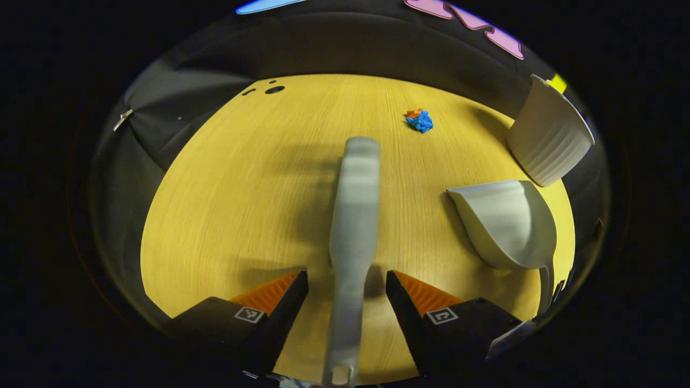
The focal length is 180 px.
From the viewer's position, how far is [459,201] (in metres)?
0.179

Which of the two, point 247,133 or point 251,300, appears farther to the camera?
point 247,133

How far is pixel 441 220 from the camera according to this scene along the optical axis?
18.5cm

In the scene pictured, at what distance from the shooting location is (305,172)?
0.701 feet

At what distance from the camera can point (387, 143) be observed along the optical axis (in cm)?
24.0

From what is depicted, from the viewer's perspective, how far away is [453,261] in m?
0.160

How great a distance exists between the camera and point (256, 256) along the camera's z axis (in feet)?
0.526

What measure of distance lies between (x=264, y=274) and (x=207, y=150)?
0.279 m

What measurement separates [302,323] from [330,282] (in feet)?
0.208

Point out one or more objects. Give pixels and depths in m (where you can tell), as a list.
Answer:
- desk (226, 205): 0.190 m
- bin (550, 134)
- dustpan (509, 223)
- broom (353, 226)

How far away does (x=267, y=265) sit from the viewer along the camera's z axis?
0.513ft

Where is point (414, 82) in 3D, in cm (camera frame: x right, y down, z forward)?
(21.0, -39.2, 37.8)

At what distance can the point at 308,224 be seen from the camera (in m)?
0.181

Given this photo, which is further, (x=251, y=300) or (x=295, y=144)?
(x=295, y=144)

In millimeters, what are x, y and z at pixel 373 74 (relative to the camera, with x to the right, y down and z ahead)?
(87, -412, 381)

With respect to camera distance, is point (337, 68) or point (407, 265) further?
point (337, 68)

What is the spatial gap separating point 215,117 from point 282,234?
0.393 metres

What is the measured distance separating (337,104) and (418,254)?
12.35 inches
